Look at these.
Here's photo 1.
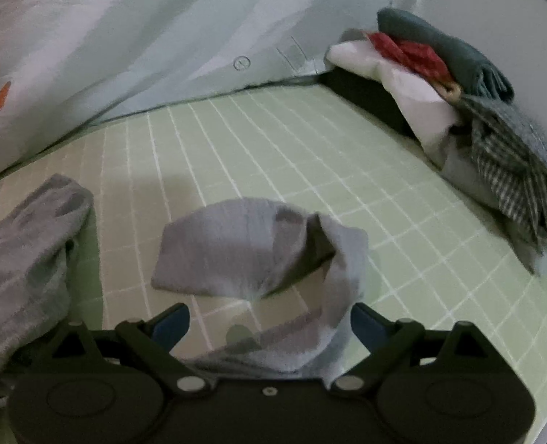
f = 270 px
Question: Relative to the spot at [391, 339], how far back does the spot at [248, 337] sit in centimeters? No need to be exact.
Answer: About 11 centimetres.

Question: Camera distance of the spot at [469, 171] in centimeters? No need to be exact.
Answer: About 28 centimetres.

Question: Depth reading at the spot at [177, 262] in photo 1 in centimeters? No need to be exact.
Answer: About 21 centimetres.

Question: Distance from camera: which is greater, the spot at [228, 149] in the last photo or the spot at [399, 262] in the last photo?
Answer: The spot at [228, 149] in the last photo.

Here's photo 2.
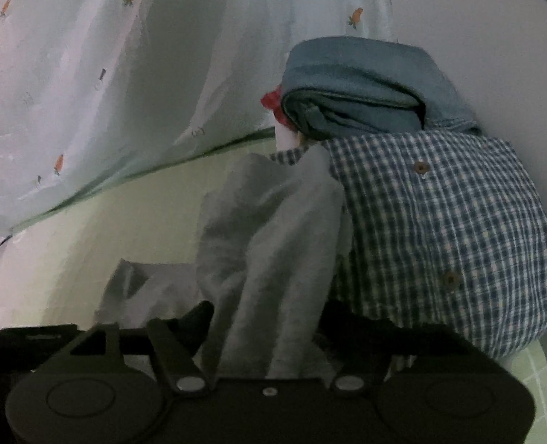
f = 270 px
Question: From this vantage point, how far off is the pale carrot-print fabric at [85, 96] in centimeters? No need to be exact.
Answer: About 47 centimetres.

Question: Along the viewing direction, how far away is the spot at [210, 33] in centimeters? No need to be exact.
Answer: About 42 centimetres.

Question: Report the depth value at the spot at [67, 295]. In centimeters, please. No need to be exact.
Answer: About 35 centimetres.

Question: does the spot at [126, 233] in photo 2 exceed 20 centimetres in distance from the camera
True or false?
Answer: True.

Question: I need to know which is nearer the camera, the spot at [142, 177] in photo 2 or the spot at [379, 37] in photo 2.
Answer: The spot at [379, 37] in photo 2.

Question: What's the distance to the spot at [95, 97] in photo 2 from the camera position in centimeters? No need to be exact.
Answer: About 47 centimetres.

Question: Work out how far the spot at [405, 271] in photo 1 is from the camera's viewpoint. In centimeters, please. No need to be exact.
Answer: About 22 centimetres.

